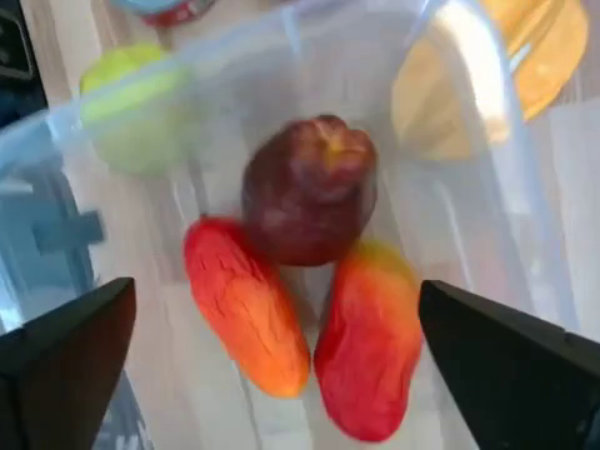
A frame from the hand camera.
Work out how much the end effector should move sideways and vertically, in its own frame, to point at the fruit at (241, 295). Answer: Shift 10 mm left and 67 mm down.
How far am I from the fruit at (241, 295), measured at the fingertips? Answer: The gap is 133 mm.
